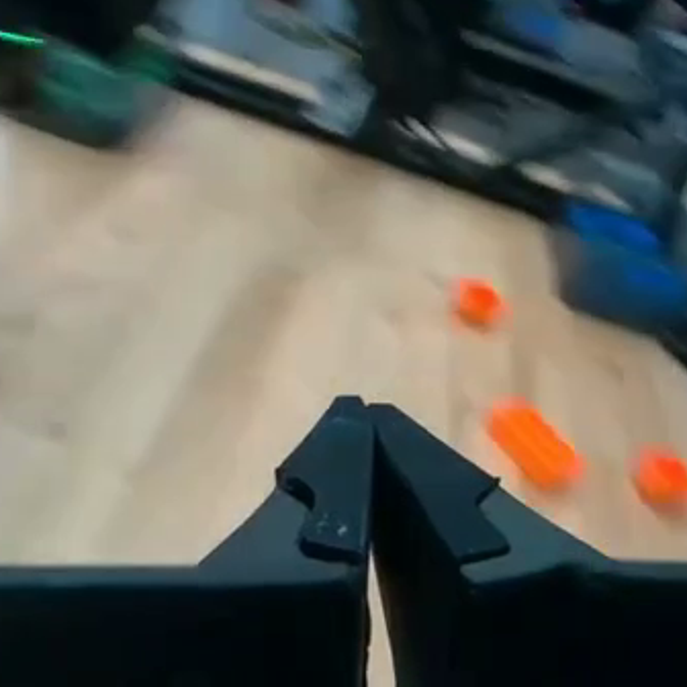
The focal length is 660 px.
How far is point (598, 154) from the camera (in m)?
0.821
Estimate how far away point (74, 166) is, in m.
0.614
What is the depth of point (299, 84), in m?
0.883
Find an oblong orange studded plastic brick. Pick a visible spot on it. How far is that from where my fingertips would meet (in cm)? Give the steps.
Where the fingertips would meet: at (363, 441), depth ≈ 11.0 cm
Oblong orange studded plastic brick: at (526, 438), depth ≈ 46.8 cm
Forward = object depth − fingertip depth = 46.8 − 11.0 = 35.8 cm
Right of the fingertips ≈ 14.8 cm
Down from the fingertips ≈ 6.1 cm
Total distance = √(forward² + right² + down²) = √(35.8² + 14.8² + 6.1²) = 39.2 cm
